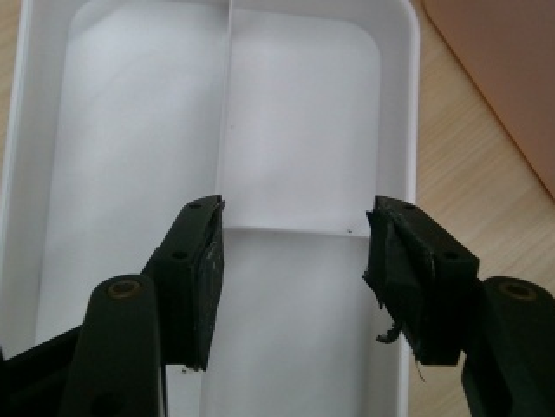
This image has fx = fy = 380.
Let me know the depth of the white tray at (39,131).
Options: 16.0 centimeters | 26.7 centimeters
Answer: 16.0 centimeters
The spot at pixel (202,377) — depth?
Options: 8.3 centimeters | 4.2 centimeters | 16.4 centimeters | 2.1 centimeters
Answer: 16.4 centimeters
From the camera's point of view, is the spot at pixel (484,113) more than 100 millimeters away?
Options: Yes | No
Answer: Yes
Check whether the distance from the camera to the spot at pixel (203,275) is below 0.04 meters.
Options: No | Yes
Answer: No
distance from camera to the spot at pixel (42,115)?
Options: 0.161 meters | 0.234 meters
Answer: 0.161 meters
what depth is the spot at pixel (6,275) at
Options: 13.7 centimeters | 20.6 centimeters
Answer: 13.7 centimeters
